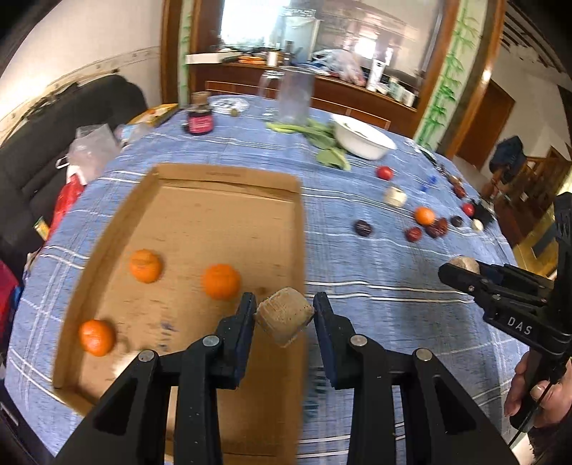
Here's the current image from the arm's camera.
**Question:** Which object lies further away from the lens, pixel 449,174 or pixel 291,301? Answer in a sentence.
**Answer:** I'd go with pixel 449,174.

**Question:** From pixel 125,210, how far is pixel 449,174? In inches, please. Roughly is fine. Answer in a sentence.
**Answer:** They're about 30 in apart.

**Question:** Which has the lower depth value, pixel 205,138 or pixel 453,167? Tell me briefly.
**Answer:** Pixel 205,138, by the look of it.

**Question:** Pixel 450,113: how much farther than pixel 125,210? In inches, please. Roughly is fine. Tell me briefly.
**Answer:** 23 in, approximately.

